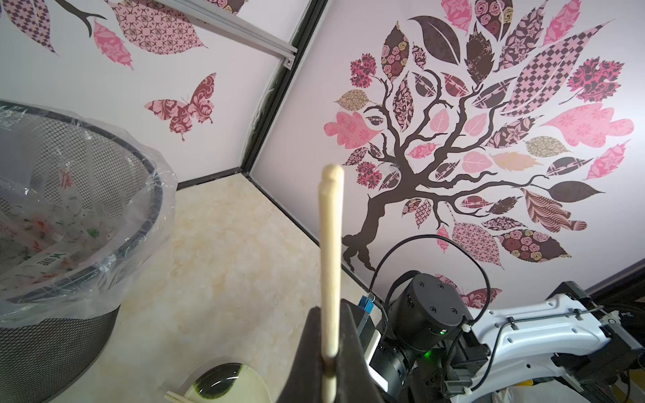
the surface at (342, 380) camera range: 60mm
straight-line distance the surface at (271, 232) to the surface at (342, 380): 676mm
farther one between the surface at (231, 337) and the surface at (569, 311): the surface at (231, 337)
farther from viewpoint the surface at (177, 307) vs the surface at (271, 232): the surface at (271, 232)
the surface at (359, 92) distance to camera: 701mm
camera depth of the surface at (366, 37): 658mm
